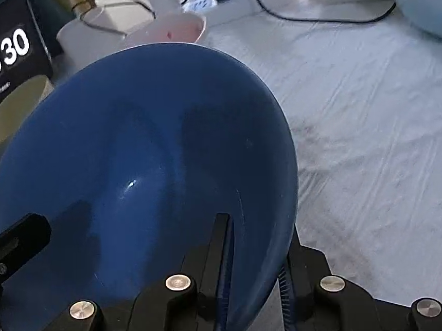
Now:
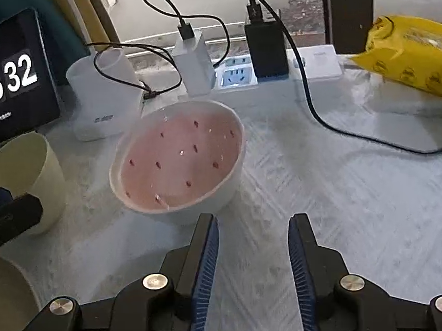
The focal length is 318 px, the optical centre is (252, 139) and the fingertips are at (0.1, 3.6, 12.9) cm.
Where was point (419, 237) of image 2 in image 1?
[368, 73]
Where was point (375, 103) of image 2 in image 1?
out of view
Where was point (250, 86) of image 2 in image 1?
[212, 7]
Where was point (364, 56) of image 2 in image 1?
out of view
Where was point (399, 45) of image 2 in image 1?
out of view
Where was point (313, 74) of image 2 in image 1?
out of view
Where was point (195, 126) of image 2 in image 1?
[168, 38]
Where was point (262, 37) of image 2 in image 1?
out of view
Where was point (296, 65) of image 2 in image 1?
out of view
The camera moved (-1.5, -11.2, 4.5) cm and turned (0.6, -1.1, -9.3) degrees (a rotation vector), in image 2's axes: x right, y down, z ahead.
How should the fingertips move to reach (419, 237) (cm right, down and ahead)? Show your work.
Same point in image 1: (368, 73)
Lens distortion: too large to triangulate
Estimated depth ≈ 21.1 cm
Right of the camera ≈ 12.8 cm
Down from the camera ≈ 7.5 cm
From the fingertips = (right, down, depth) - fingertips = (12.8, 7.5, 21.1) - (0.1, 3.6, 12.9) = (12.7, 3.9, 8.2) cm
Is that point where the fingertips would close? no
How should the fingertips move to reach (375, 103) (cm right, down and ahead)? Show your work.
Same point in image 1: out of view, so can't triangulate
Estimated depth ≈ 30.6 cm
Right of the camera ≈ 12.6 cm
Down from the camera ≈ -3.7 cm
From the fingertips = (right, down, depth) - fingertips = (12.6, -3.7, 30.6) - (0.1, 3.6, 12.9) = (12.5, -7.3, 17.7) cm
Is that point where the fingertips would close? no
